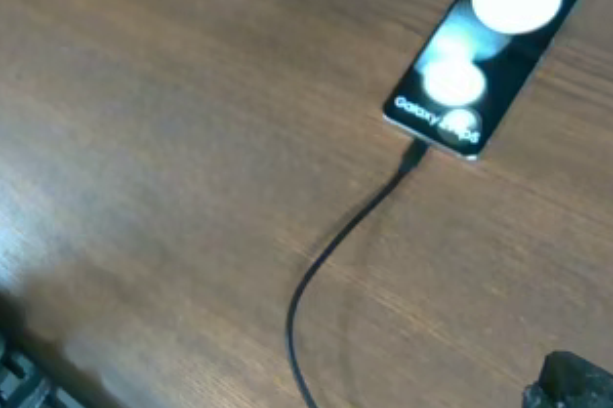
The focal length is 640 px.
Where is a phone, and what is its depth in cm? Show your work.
Location: (473, 63)
Endpoints: (448, 11), (533, 66)
Size in pixels = sqrt((533 - 448)**2 + (66 - 11)**2) = 101 px
Actual size ~ 6.9 cm
Depth = focal length * actual size / size in pixels = 640 * 6.9 / 101 = 43.7 cm
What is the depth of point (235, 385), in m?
0.390
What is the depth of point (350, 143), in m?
0.429
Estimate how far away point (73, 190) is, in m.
0.487
